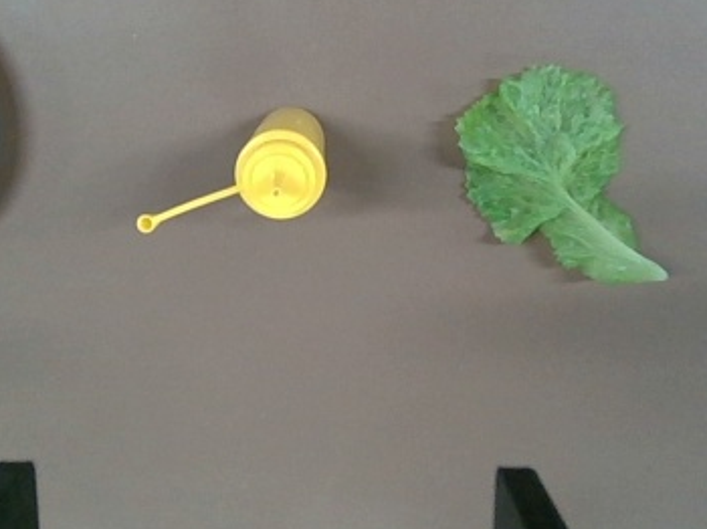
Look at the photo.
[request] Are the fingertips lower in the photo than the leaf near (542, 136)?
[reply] Yes.
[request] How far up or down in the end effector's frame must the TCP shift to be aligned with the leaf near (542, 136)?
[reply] Up 2.4 inches.
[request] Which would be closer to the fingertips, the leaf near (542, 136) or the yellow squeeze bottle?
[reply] The yellow squeeze bottle.
